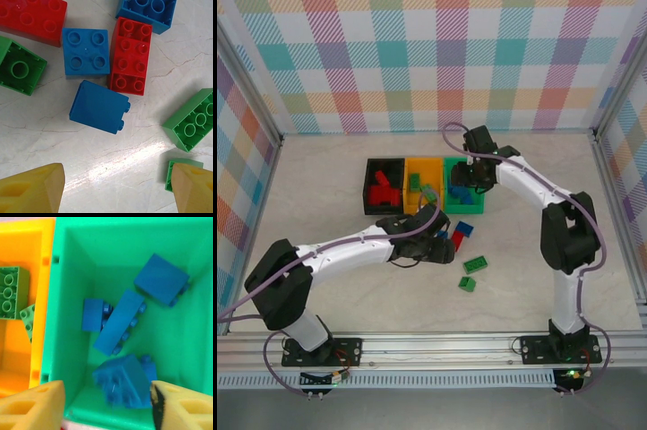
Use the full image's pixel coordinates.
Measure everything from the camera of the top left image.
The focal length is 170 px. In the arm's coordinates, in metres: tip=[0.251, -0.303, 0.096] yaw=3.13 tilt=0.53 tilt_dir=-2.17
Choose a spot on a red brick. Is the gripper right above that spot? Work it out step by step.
Red brick: at (130, 55)
Spot straight below the gripper: (92, 142)
Offset right in the image ~ 0.029 m
Offset up in the image ~ 0.078 m
Image right, in the arm's axes = (cos(yaw), sin(yaw)) = (cos(3.13), sin(3.13)) = (-1.000, 0.012)
Image up, in the arm's axes = (-sin(yaw), cos(yaw)) = (-0.012, -1.000)
Move = offset right * image right + offset up * image up = 0.029 * (-1.000, 0.012) + 0.078 * (-0.012, -1.000) = (-0.030, -0.078) m
Target = tip + move = (0.251, -0.303) + (-0.030, -0.078) = (0.221, -0.381) m
Distance to move = sqrt((-0.030)**2 + (-0.078)**2) = 0.084 m
Lined up (within 0.02 m)? 0.084 >= 0.02, so no
